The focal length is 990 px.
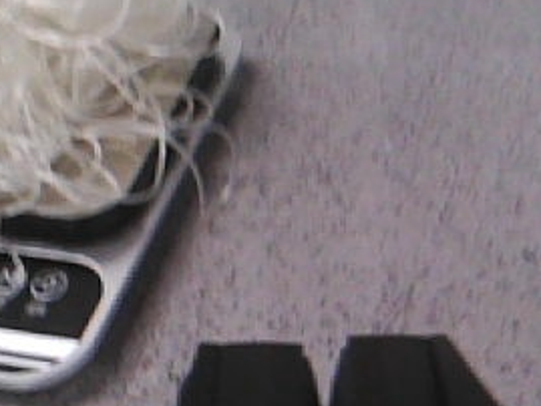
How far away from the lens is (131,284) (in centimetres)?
36.8

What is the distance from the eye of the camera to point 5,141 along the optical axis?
339mm

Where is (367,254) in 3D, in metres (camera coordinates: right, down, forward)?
(0.036, 0.019, 0.372)

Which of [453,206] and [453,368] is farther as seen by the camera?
[453,206]

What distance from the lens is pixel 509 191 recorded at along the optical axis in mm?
393

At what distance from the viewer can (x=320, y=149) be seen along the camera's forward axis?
16.59 inches

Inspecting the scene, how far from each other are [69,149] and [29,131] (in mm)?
25

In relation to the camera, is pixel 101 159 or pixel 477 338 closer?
pixel 477 338

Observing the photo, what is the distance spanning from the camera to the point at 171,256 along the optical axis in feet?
1.240

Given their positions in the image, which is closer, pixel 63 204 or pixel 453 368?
pixel 453 368

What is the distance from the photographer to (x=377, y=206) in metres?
0.392

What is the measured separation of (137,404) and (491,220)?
151mm

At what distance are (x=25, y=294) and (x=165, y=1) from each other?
12.4 centimetres

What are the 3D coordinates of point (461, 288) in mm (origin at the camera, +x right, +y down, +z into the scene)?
(69, 31, 356)

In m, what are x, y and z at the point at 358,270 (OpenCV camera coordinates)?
(0.033, 0.025, 0.366)

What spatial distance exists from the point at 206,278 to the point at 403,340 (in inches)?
10.49

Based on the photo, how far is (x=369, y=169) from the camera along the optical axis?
0.409 metres

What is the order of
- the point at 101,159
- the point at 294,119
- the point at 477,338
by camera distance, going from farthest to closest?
the point at 294,119 → the point at 101,159 → the point at 477,338

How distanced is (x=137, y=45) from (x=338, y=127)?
10.4 cm

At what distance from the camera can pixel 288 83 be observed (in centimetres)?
46.0

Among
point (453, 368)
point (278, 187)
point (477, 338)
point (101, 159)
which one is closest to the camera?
point (453, 368)

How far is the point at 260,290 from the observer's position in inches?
14.24
